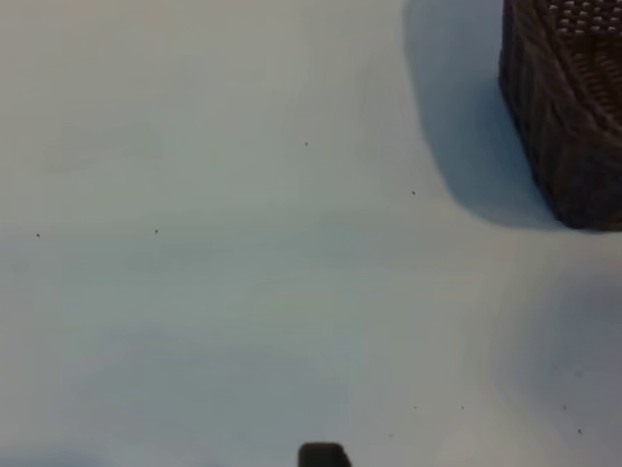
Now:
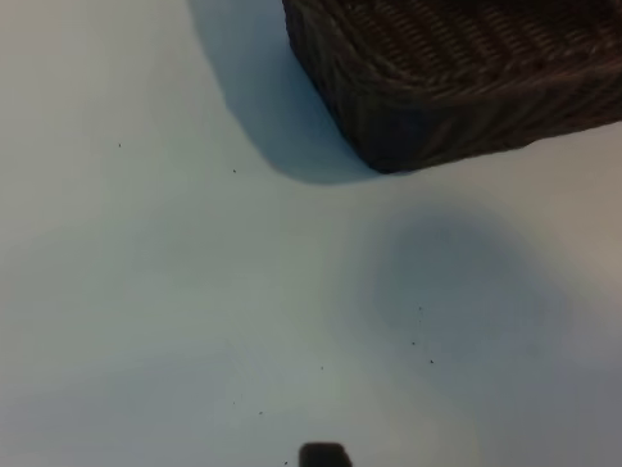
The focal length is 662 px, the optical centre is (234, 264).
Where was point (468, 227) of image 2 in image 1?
out of view
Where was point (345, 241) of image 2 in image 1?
[516, 290]
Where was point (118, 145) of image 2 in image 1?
[304, 145]
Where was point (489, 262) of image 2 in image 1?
out of view
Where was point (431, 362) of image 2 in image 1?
[585, 437]
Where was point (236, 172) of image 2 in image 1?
[415, 195]
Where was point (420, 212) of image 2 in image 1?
[603, 279]
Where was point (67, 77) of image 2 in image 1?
[268, 70]
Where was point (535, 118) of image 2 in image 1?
out of view
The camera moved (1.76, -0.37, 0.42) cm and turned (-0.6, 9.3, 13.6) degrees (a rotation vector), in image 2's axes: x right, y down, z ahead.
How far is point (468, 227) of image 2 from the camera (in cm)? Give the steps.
Match in image 1: out of view, so can't triangulate
Depth ≈ 23.3 cm
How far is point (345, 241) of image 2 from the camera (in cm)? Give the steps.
Match in image 1: (516, 290)
Lens distortion: small
Corrected for the turn = (516, 290) rotated by (0.6, -9.3, -13.6) degrees = (395, 231)
Shift in x = 395 − 345 = 50 px
Pixels from centre = 395 − 234 = 161 px
Depth = (focal length × move right − pixels from centre × move ahead) / shift = (662 × 1.76 − 161 × 0.42) / 50 = (1165.12 − 67.62) / 50 = 1097.5 / 50 = 21.9 cm
